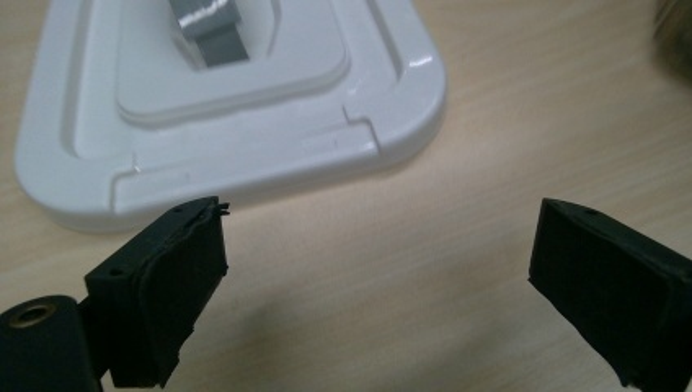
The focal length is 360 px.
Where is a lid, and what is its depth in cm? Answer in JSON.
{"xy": [245, 154], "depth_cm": 13.2}
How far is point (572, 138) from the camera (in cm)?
14.0
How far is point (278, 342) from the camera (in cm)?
10.9
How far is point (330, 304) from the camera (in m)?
0.11
